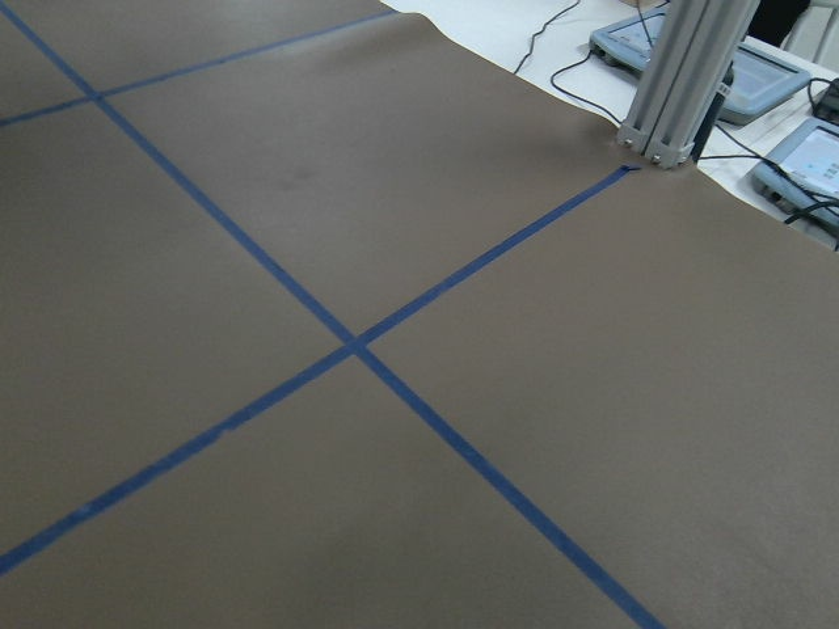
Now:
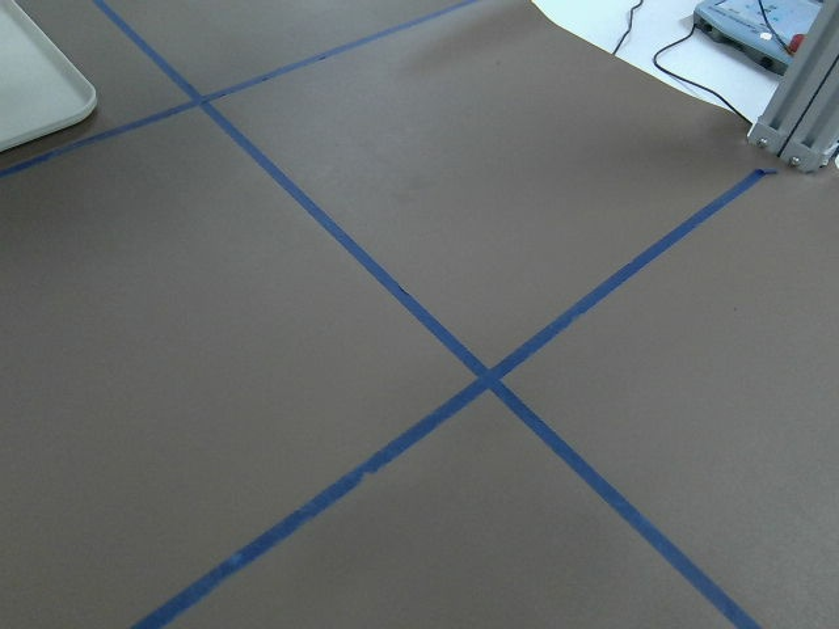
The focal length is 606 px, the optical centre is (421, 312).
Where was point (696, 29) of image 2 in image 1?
[592, 55]
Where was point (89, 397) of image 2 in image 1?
out of view
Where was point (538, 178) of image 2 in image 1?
[420, 171]
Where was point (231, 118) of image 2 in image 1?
[124, 113]
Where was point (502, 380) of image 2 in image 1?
[368, 346]
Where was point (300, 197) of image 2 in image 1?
[186, 184]
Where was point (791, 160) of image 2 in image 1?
[653, 158]
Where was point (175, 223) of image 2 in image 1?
[56, 206]
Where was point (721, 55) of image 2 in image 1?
[615, 78]
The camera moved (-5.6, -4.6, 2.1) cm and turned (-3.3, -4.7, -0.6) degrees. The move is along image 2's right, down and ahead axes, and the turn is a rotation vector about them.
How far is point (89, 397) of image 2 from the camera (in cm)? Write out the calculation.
Same point in image 1: out of view, so can't triangulate
Estimated depth ≈ 37.9 cm
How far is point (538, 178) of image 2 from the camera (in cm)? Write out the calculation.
Same point in image 1: (420, 171)
Lens distortion: small
Without the rotation = (420, 171) rotated by (3.3, 4.7, 0.6) degrees = (472, 133)
Shift in x = 472 − 538 = -66 px
Pixels from centre = 472 − 421 = 51 px
Depth = (focal length × move right − pixels from centre × move ahead) ÷ shift = (606 × (-5.6) − 51 × 2.1) ÷ (-66) = (-3393.6 − 107.1) ÷ (-66) = -3500.7 ÷ (-66) = 53.0 cm
